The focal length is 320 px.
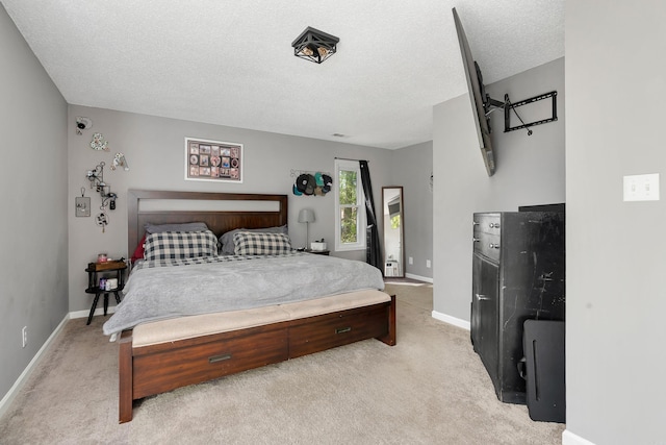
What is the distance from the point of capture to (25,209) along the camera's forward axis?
2.36 m

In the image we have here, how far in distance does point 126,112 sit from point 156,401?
11.4ft

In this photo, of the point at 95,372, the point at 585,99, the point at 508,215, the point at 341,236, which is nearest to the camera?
the point at 585,99

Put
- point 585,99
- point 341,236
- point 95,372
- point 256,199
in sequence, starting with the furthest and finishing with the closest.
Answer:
point 341,236 > point 256,199 > point 95,372 > point 585,99

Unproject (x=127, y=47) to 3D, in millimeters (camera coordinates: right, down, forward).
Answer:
(-1593, -1355, 2473)

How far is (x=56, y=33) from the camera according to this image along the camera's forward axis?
2.30 meters

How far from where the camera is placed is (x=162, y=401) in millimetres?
2068

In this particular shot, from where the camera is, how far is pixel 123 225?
13.0 feet

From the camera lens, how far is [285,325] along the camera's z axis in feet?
7.95

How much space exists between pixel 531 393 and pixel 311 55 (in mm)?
2724

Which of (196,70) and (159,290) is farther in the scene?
(196,70)

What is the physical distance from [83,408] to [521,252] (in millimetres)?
2920

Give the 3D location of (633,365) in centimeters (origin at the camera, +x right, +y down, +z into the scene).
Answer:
(130, 62, 138)

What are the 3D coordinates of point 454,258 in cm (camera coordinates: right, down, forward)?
(136, 41, 358)

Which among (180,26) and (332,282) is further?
(332,282)

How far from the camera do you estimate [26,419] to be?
186 centimetres

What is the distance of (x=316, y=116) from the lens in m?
4.18

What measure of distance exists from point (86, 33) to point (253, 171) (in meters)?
2.62

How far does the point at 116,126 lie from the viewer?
3910mm

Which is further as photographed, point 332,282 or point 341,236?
point 341,236

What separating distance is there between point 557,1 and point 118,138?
4488mm

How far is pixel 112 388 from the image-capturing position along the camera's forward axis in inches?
87.6

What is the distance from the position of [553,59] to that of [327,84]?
1979mm
